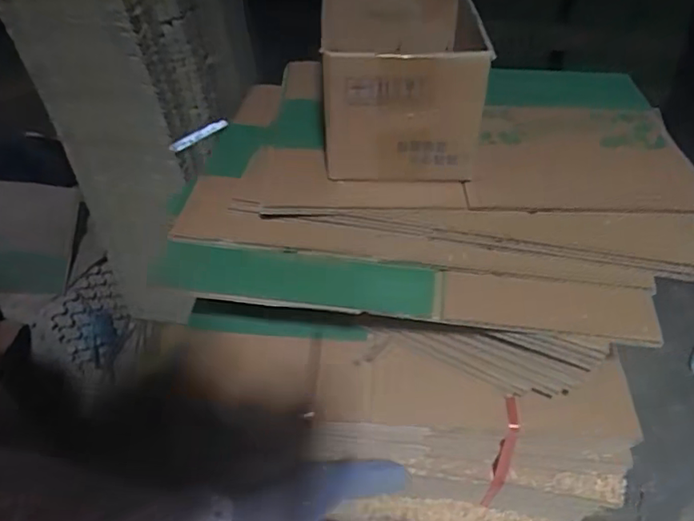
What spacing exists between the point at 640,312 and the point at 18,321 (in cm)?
140.8

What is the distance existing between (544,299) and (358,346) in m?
0.183

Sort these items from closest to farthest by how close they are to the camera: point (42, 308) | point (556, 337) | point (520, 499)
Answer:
point (556, 337), point (520, 499), point (42, 308)

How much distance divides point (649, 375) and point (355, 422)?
1372 mm

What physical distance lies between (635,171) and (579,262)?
12.4 cm

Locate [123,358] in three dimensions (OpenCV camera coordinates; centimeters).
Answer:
(-61.6, 27.3, 165.0)

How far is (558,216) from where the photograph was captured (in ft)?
1.636

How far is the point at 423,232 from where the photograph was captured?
1.665ft

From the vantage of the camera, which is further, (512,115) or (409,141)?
(512,115)

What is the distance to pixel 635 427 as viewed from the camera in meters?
0.490

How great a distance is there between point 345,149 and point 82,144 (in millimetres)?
1102

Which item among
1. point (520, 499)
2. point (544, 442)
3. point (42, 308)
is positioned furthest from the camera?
point (42, 308)

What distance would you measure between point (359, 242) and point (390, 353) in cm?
11.1

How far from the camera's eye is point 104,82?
1.189 m

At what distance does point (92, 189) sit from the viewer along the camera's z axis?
4.997 ft

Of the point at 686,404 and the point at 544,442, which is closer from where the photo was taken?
the point at 544,442

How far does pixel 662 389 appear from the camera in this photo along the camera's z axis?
60.76 inches

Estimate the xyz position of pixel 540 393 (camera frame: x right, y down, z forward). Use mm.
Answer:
(176, 120, 507)

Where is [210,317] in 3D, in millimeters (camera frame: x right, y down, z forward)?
(-135, 56, 584)

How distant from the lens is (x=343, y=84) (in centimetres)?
45.8

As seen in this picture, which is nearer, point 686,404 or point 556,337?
point 556,337

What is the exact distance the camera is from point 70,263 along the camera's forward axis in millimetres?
1505

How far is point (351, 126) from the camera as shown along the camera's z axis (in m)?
0.488
